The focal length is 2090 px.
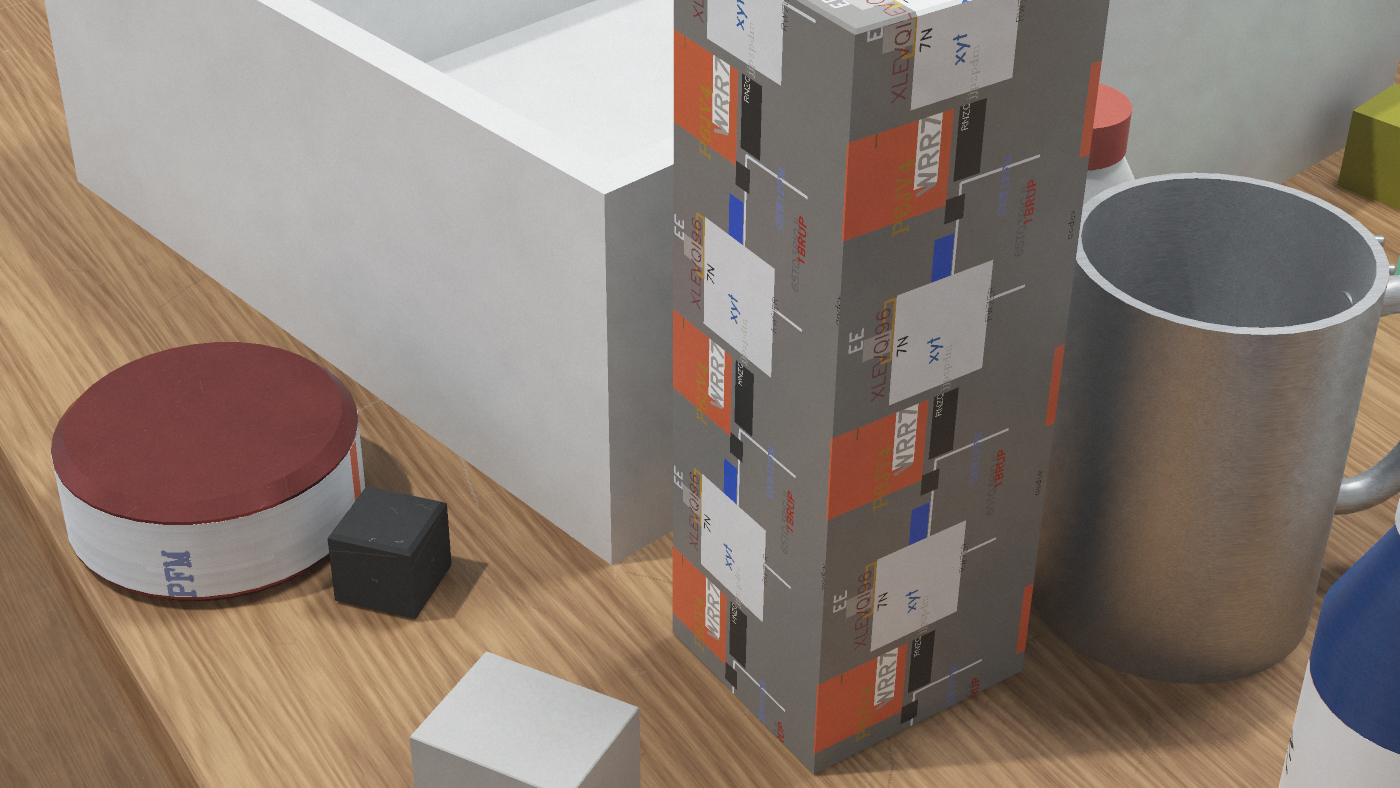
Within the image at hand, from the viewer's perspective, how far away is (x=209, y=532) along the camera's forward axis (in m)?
0.56

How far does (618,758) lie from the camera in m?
0.47

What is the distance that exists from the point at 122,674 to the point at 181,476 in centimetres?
5.7

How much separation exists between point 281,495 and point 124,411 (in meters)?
0.06

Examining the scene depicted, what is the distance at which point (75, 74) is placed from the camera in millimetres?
733

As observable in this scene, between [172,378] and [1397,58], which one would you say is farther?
[1397,58]

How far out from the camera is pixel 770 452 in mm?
488

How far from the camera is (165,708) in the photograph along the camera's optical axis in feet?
1.77

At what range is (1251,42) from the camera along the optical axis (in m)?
0.71

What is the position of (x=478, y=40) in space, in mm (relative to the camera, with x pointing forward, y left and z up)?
(860, 91, 146)

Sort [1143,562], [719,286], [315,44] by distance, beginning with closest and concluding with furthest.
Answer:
[719,286] < [1143,562] < [315,44]

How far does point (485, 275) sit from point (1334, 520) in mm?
257

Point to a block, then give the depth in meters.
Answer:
[390, 552], 0.557 meters

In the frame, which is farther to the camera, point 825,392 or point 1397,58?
point 1397,58

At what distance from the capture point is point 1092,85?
1.493ft

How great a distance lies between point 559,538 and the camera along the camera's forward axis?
60.0 centimetres

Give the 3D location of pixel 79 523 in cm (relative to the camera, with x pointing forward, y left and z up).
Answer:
(57.1, 17.0, -3.5)

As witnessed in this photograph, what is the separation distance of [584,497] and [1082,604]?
0.14 metres
